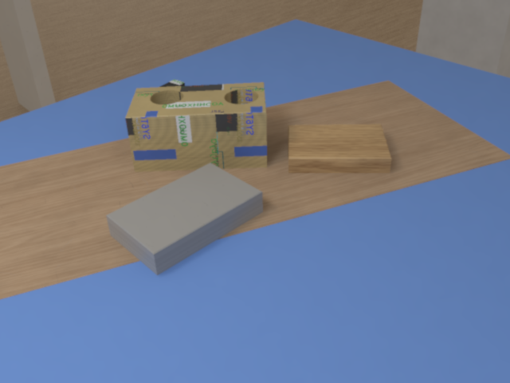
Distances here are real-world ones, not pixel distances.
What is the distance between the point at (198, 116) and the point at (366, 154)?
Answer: 16 cm.
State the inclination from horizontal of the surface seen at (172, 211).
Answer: 0°.
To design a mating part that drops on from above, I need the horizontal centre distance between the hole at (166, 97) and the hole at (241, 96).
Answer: 7 cm.
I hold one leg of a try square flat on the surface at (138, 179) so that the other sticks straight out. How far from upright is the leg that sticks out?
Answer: 0°.
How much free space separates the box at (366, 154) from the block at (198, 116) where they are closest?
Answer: 2 cm.
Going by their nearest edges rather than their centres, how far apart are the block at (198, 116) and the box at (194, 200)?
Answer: 2 cm.
